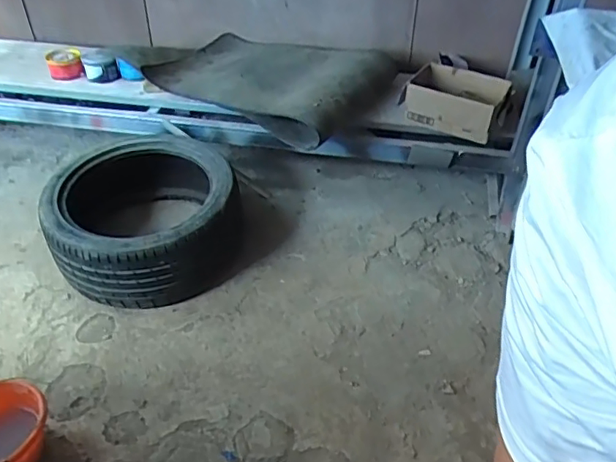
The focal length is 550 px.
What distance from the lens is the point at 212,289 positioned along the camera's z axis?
175.9 cm

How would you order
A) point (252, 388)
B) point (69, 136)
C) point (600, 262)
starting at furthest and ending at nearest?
1. point (69, 136)
2. point (252, 388)
3. point (600, 262)

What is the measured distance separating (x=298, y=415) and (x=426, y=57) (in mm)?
1333

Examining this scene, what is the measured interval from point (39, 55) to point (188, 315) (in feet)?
3.432

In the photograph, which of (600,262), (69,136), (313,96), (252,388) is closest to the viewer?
(600,262)

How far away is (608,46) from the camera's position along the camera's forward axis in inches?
46.18

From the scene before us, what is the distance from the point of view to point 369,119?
1.813m

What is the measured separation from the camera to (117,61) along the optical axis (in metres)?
1.943

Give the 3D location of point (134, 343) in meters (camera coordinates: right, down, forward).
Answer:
(-0.510, 0.330, 1.627)

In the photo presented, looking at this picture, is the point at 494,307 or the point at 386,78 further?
the point at 386,78

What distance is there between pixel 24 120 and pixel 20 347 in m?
0.894

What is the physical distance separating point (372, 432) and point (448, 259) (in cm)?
65.1

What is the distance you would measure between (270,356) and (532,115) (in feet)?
3.427

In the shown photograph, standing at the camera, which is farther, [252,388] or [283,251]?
[283,251]

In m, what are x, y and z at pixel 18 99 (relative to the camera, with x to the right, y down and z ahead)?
(-1.043, -0.473, 1.997)

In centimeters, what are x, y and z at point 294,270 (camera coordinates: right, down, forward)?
(-4.6, 13.2, 187.1)

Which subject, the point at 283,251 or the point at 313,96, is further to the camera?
the point at 283,251

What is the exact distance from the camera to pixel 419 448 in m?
1.406

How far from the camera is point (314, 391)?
152.4 cm

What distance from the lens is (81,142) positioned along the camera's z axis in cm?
228.7

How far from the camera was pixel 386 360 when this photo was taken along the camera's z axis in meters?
1.608

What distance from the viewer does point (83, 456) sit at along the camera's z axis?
4.491ft

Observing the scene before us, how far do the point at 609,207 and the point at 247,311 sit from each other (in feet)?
5.132
